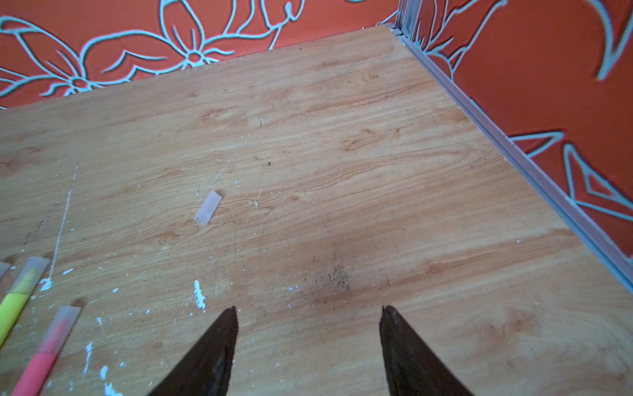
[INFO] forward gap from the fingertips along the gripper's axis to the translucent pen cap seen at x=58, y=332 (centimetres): 6.9
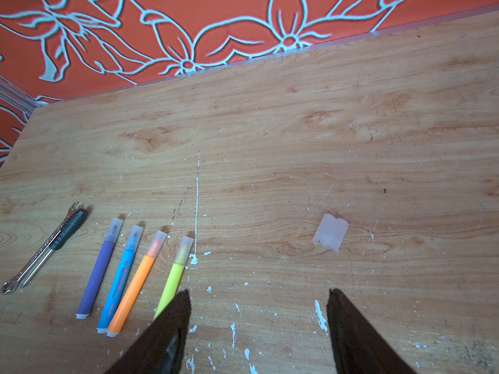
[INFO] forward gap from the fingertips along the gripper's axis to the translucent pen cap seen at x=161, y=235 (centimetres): 18.5
